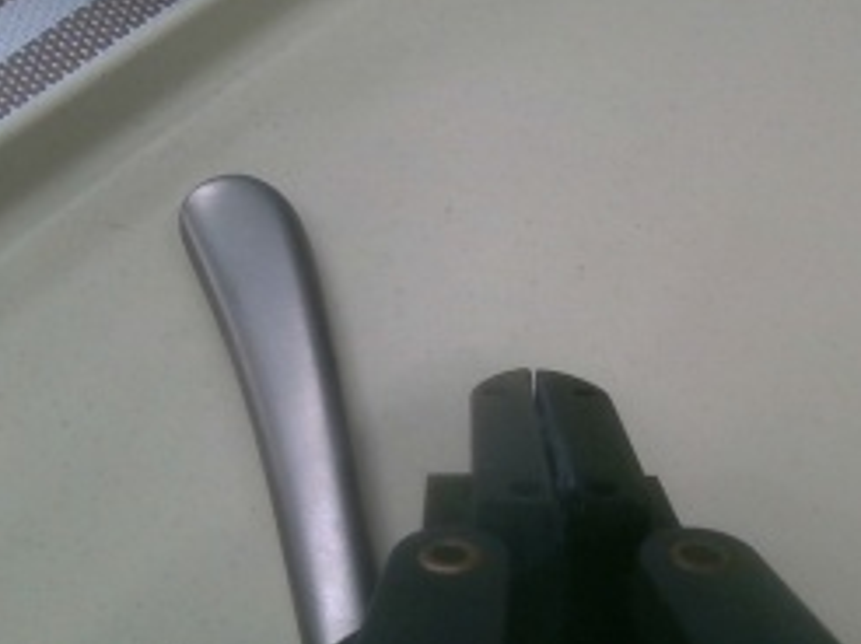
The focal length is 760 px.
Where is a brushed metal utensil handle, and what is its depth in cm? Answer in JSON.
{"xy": [239, 222], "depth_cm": 12.6}
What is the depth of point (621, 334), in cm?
12.6
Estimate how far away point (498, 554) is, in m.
0.070
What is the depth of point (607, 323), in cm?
12.6
